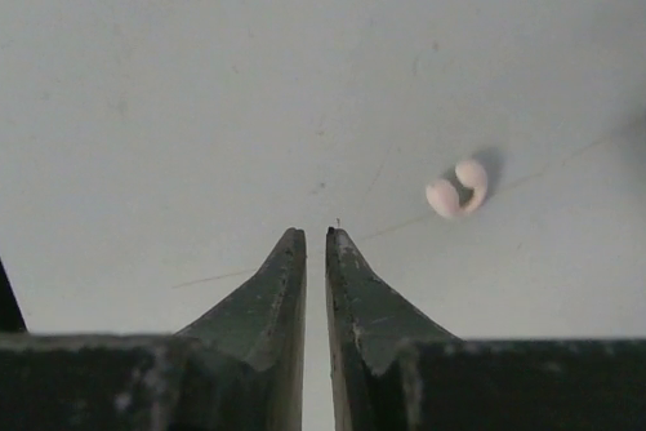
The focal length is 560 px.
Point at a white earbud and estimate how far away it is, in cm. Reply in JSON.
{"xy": [471, 173], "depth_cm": 24.5}
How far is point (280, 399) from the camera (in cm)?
7.2
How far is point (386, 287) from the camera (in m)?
0.101
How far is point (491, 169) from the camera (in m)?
0.248
